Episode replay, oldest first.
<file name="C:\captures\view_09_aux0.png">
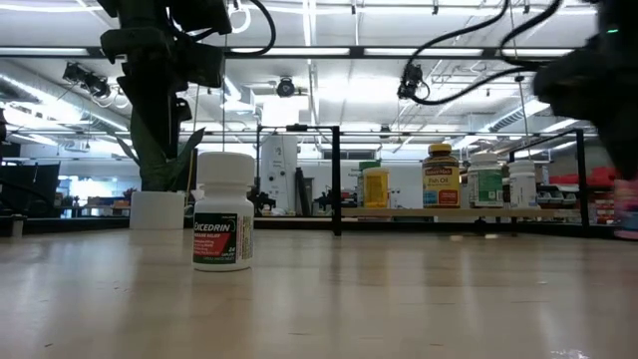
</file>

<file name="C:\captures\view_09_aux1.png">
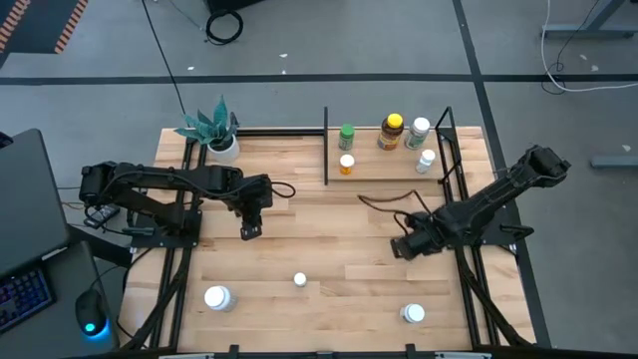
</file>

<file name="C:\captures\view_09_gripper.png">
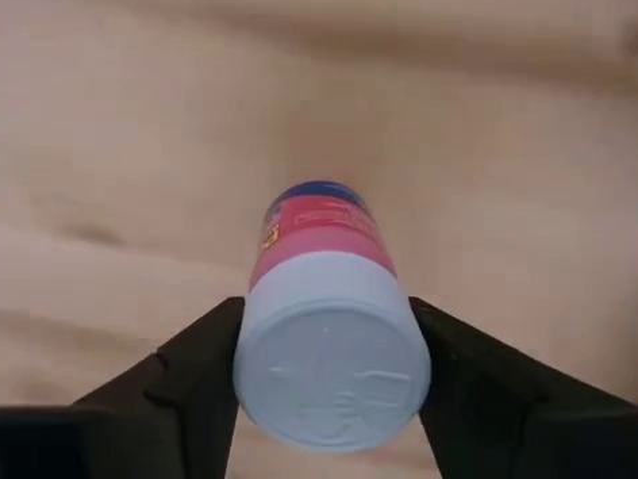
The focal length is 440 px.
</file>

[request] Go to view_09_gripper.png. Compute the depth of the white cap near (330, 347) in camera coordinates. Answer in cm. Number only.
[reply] 7.9
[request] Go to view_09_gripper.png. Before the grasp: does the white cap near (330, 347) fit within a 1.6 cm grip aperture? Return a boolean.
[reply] False
